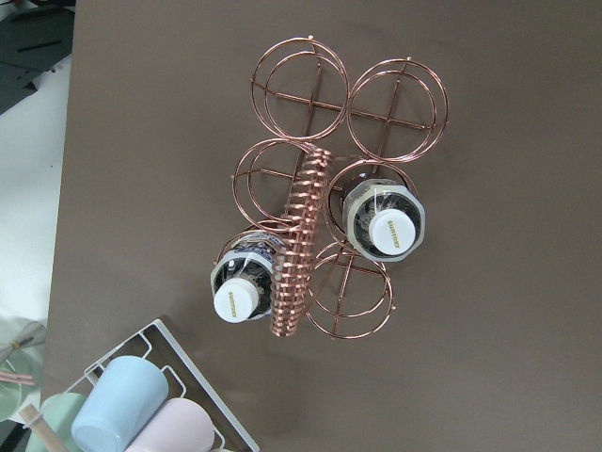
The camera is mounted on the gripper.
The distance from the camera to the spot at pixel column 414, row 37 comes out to 441 millimetres.
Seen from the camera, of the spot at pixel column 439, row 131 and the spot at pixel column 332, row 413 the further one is the spot at pixel column 332, row 413.
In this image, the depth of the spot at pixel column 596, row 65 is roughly 426 millimetres.
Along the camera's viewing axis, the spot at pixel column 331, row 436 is 551 millimetres out.
